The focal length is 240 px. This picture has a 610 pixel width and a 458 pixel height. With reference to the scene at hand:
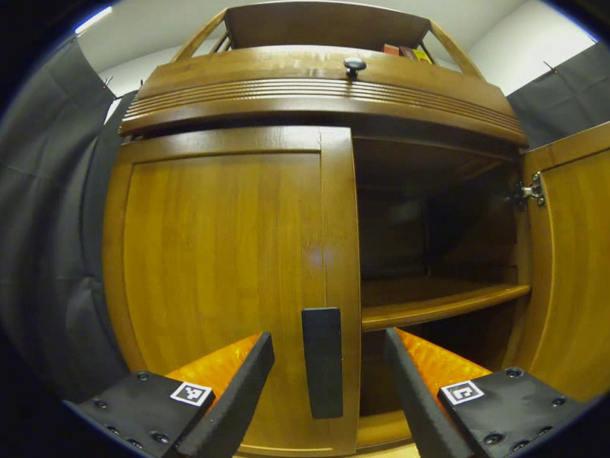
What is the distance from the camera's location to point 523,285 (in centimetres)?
21.7

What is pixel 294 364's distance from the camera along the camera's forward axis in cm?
19.8

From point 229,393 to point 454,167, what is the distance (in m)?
0.41

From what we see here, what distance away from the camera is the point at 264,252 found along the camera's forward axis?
209 millimetres

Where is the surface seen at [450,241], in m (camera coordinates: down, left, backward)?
(0.030, -0.308, -0.435)

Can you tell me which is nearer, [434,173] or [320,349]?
[320,349]

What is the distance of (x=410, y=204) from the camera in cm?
54.8

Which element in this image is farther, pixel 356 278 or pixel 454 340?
pixel 454 340

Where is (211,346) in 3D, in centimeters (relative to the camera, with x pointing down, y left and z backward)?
(13.2, 9.6, -19.7)

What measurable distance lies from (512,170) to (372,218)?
0.34 metres

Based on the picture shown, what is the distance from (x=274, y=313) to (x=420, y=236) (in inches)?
18.45

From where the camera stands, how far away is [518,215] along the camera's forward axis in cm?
24.0

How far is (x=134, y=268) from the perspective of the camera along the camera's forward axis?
19.9 centimetres

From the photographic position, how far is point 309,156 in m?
0.22

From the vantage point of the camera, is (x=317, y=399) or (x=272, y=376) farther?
(x=272, y=376)

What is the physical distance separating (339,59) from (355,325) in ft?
1.13

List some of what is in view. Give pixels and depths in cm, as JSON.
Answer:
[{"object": "inner shelf", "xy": [439, 301], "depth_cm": 23.8}]

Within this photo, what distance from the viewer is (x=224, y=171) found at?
214 millimetres
